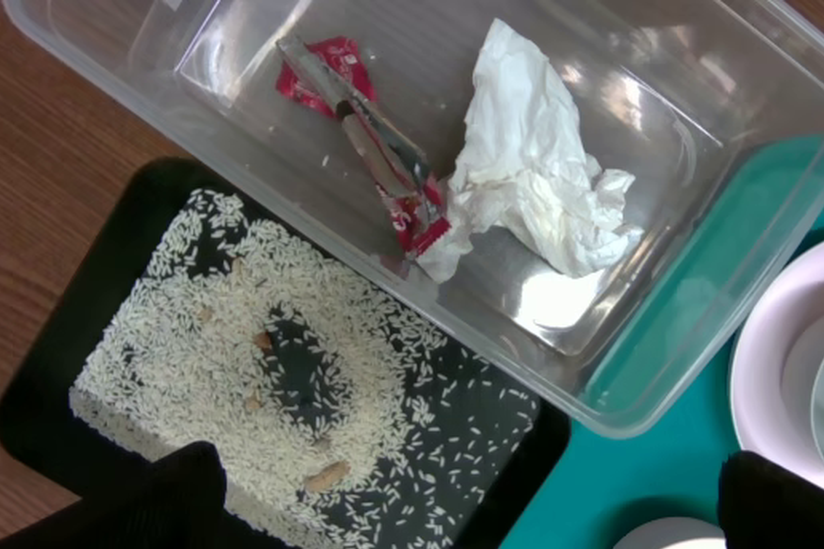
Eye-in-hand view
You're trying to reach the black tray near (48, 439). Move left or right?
left
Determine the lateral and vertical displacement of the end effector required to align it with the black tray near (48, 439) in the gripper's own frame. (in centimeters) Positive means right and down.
-25.9, 14.8
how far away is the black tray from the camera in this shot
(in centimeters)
31.2
